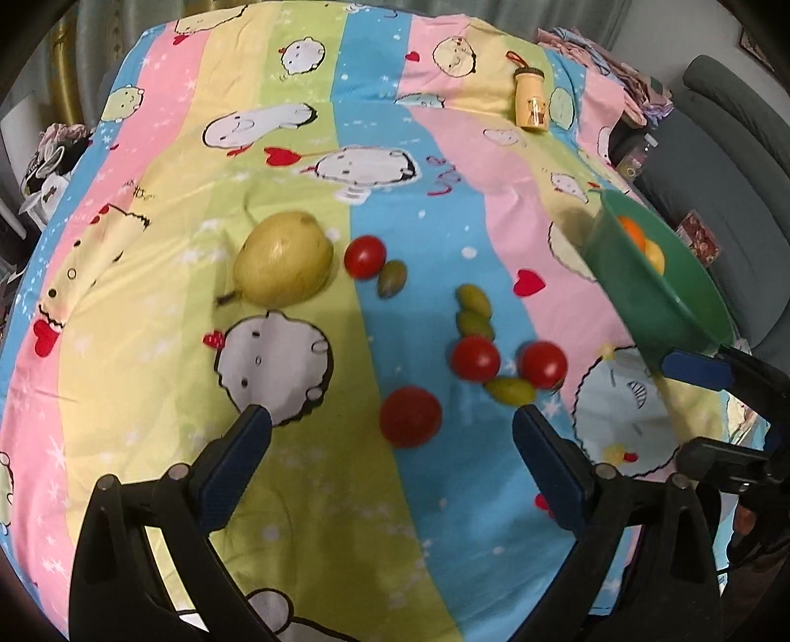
(1) Sweeping across the picture rightward, which of the yellow-green fruit at column 284, row 261 or the dark red tomato at column 410, row 415 gets touched first? Return JSON.
Solution: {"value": "the yellow-green fruit"}
(2) In the camera image, which way does the gripper travel when it goes straight from the yellow-green fruit at column 284, row 261 over to the dark red tomato at column 410, row 415: left or right? Return JSON.
Solution: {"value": "right"}
(3) Which direction, left or right, would you tug the green bowl at column 640, row 300 to get it nearer the middle of the image? Return JSON.
Solution: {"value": "left"}
(4) Suppose the image is a map with north at the top. Is the dark red tomato at column 410, row 415 north of the yellow-green fruit at column 284, row 261? Return JSON.
Solution: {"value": "no"}
